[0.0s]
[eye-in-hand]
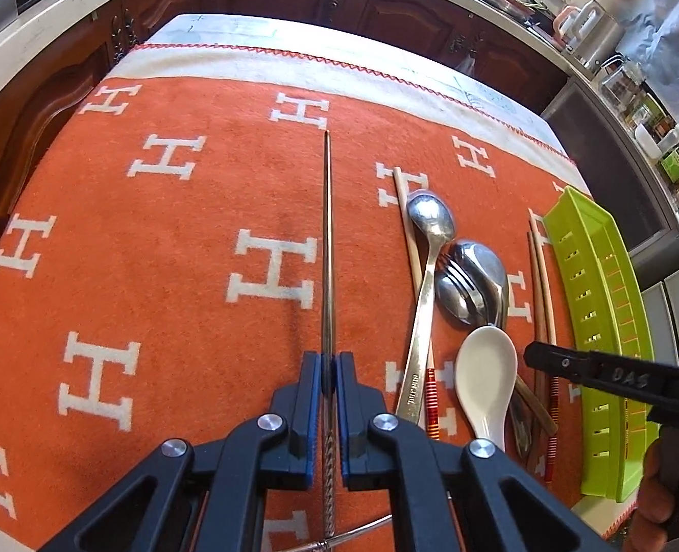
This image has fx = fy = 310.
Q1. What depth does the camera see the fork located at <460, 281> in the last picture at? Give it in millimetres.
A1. 190 millimetres

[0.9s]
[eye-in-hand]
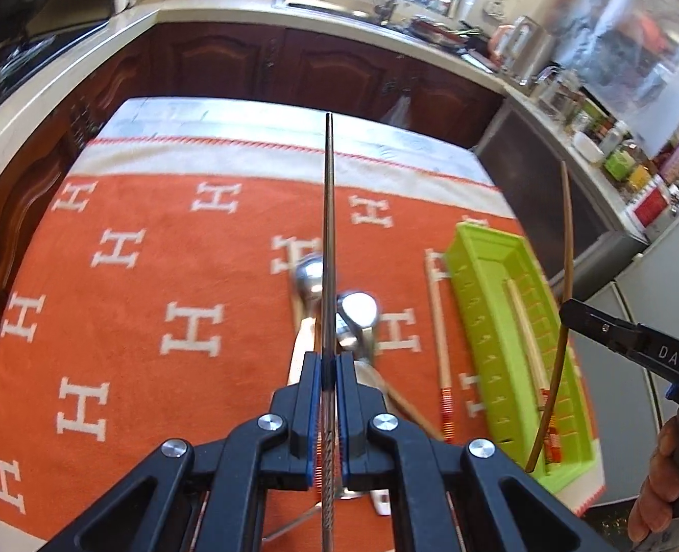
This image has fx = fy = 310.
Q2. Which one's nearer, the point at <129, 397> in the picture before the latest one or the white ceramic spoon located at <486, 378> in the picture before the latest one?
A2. the point at <129, 397> in the picture before the latest one

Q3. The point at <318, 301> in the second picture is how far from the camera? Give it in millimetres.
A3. 265 millimetres

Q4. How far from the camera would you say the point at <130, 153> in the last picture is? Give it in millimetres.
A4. 306 millimetres

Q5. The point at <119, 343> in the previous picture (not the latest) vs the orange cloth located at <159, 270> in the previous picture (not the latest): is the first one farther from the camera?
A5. no

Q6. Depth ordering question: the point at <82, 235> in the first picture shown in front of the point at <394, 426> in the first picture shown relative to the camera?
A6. no

